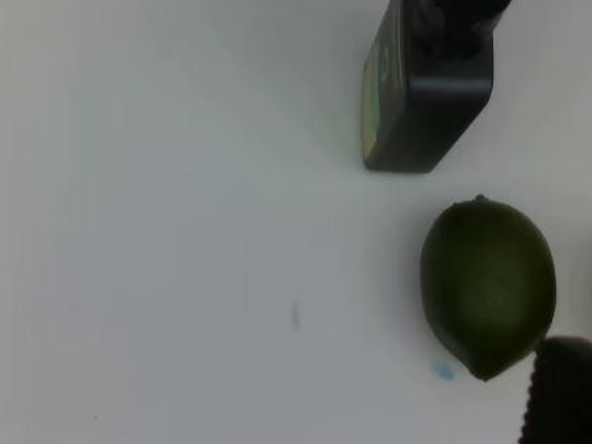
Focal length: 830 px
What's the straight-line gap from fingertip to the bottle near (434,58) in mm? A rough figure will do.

~234 millimeters

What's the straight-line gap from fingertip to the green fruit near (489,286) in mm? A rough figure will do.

~265 millimeters

